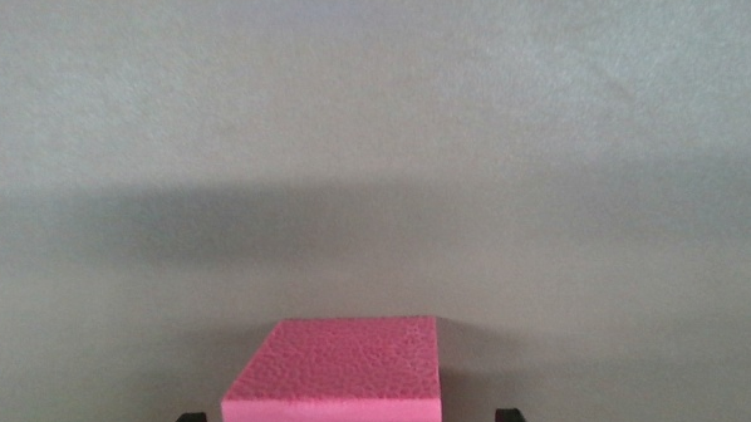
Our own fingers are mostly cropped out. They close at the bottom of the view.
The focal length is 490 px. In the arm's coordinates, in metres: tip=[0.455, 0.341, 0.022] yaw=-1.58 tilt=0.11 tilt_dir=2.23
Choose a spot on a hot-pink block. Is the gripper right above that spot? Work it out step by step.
Hot-pink block: at (330, 412)
Where the gripper would land: (353, 416)
Offset right in the image: about -0.001 m
Offset up in the image: about 0.021 m
Image right, in the arm's axes = (cos(yaw), sin(yaw)) = (cos(-1.58), sin(-1.58)) = (-0.009, -1.000)
Image up, in the arm's axes = (-sin(yaw), cos(yaw)) = (1.000, -0.009)
Move = offset right * image right + offset up * image up = -0.001 * (-0.009, -1.000) + 0.021 * (1.000, -0.009) = (0.021, 0.001) m
Goal = tip + move = (0.455, 0.341) + (0.021, 0.001) = (0.476, 0.342) m
Distance to move = sqrt(0.021^2 + 0.001^2) = 0.021 m
Lined up (within 0.02 m)? 0.021 >= 0.02, so no
